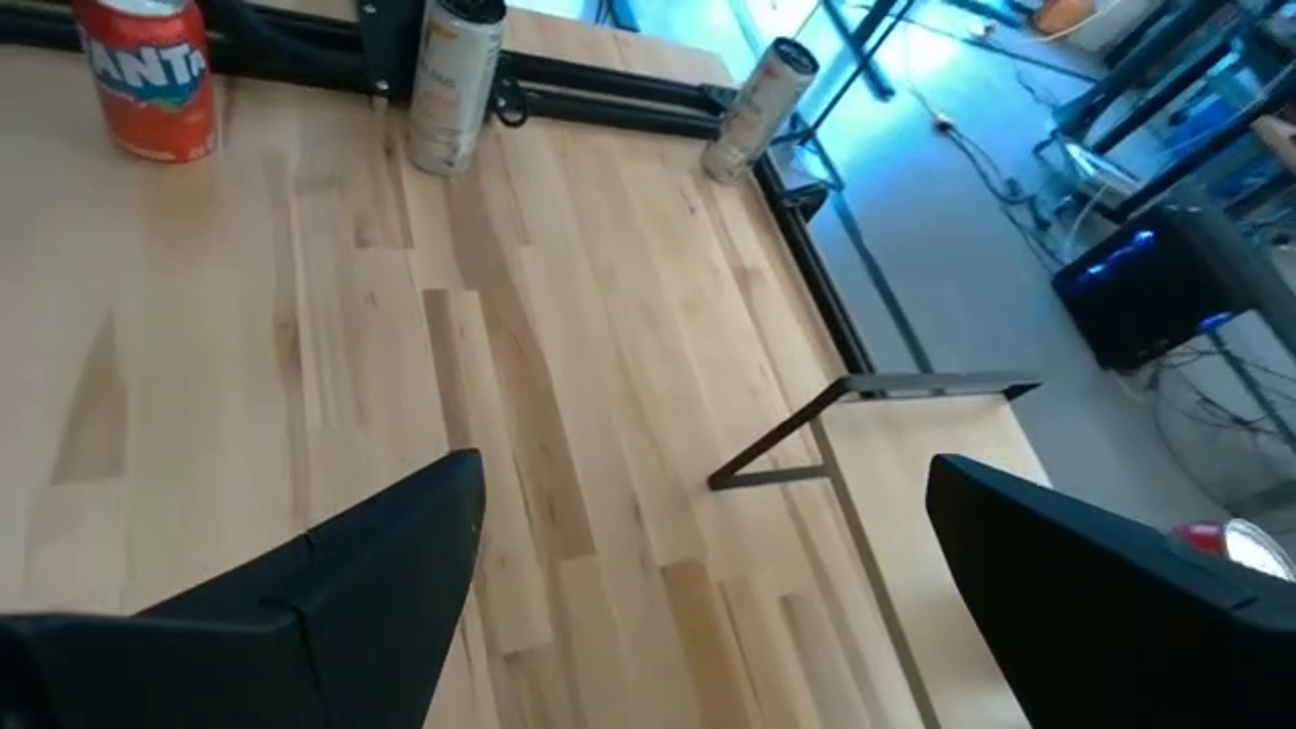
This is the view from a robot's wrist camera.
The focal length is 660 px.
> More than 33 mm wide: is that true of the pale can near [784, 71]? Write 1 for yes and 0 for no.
1
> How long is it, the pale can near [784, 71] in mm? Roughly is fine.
164 mm
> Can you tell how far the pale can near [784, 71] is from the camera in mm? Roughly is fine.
647 mm
